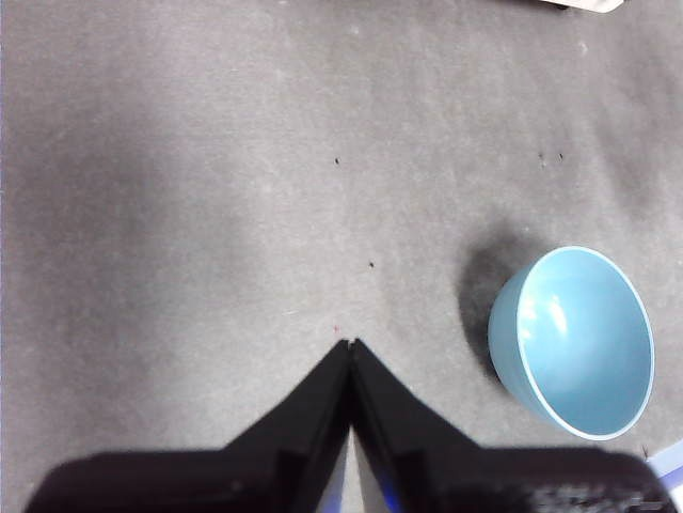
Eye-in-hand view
the depth at the bowl at [576, 342]? Use mm.
367 mm
Can you estimate how wide the bowl at [576, 342] actually is? Use mm.
122 mm
